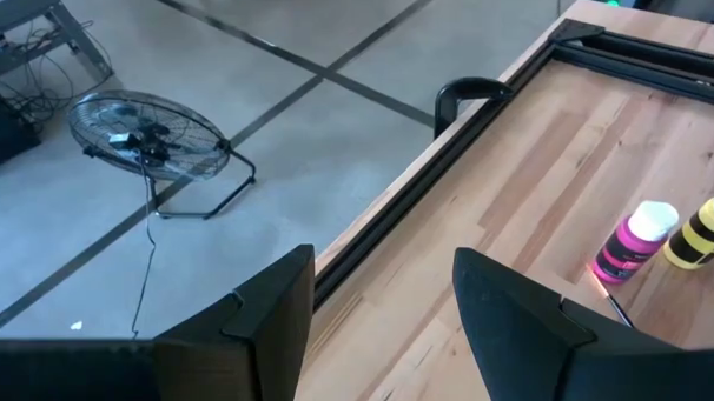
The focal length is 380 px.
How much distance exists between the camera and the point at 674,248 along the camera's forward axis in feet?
1.19

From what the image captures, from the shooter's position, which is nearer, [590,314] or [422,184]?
[590,314]

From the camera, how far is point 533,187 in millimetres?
448

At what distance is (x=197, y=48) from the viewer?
252.3 centimetres

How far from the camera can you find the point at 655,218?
29.5cm

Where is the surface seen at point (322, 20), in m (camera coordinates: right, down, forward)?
(-0.229, -1.184, 2.504)

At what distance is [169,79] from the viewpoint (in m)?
2.35

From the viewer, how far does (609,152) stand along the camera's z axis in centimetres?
46.3

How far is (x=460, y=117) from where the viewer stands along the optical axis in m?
0.52

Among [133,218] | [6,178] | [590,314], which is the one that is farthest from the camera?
[6,178]

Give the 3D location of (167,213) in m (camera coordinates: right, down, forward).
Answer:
(-0.830, 0.057, 1.657)

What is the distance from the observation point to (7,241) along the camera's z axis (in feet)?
5.61

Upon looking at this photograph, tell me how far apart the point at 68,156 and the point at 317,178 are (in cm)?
143.8

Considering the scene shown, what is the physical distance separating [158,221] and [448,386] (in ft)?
5.34

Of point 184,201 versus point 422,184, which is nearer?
point 422,184

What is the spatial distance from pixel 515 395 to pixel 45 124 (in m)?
2.93

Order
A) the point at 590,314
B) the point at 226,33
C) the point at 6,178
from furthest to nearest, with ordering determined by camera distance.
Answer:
the point at 226,33, the point at 6,178, the point at 590,314

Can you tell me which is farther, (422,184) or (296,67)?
(296,67)

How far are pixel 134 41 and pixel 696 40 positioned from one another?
10.251 feet

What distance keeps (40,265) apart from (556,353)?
2083mm

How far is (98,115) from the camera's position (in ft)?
4.11

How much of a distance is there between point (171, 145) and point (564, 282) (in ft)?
4.69

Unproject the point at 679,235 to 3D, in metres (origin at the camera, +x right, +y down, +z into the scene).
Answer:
(0.301, 0.033, 0.355)
